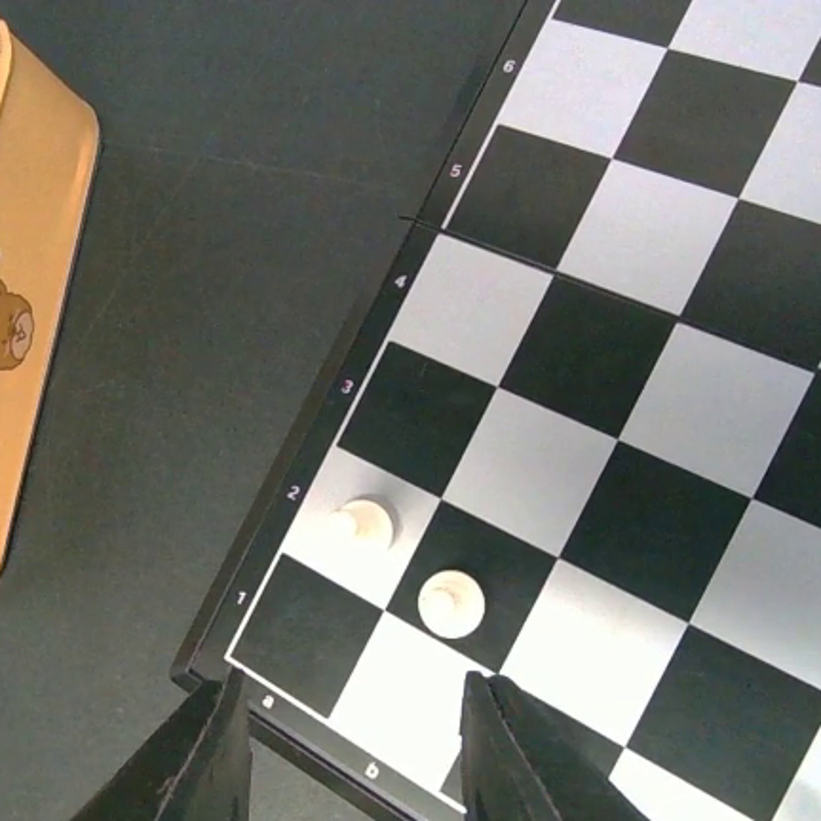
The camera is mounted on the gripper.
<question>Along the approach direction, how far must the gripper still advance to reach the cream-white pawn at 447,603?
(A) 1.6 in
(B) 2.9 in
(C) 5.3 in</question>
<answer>(B) 2.9 in</answer>
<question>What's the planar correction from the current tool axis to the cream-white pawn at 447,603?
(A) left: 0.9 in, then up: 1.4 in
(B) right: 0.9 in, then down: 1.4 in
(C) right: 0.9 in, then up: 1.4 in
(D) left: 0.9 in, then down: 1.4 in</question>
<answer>(B) right: 0.9 in, then down: 1.4 in</answer>
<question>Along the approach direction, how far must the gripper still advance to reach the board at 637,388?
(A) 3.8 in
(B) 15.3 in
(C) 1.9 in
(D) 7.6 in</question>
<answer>(A) 3.8 in</answer>
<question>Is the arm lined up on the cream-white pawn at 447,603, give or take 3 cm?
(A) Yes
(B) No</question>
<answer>(B) No</answer>
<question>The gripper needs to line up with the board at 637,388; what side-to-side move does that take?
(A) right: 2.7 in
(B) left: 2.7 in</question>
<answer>(A) right: 2.7 in</answer>
